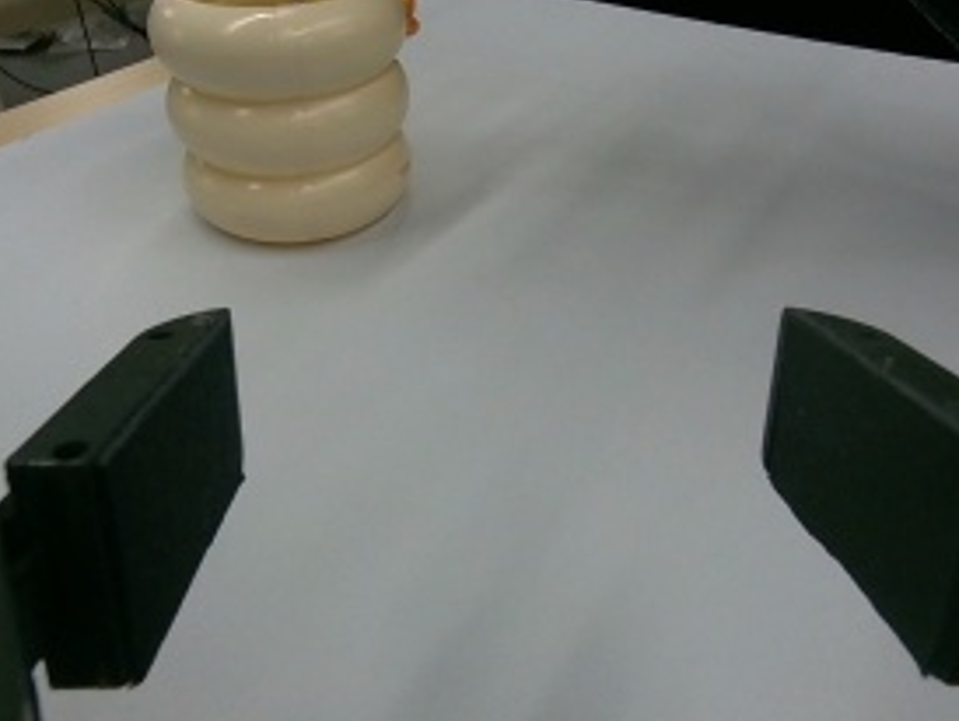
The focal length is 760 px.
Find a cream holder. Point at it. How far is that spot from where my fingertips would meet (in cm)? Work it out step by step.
Where the fingertips would meet: pixel (509, 352), depth ≈ 11.4 cm
Cream holder: pixel (288, 92), depth ≈ 28.3 cm
Ahead = object depth - fingertip depth = 28.3 - 11.4 = 16.9 cm
Right of the fingertips ≈ -6.8 cm
Down from the fingertips ≈ -8.5 cm
Distance = √(ahead² + right² + down²) = √(16.9² + (-6.8)² + (-8.5)²) = 20.1 cm
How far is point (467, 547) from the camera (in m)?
0.213
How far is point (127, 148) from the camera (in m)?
0.407
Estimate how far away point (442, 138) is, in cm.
41.8
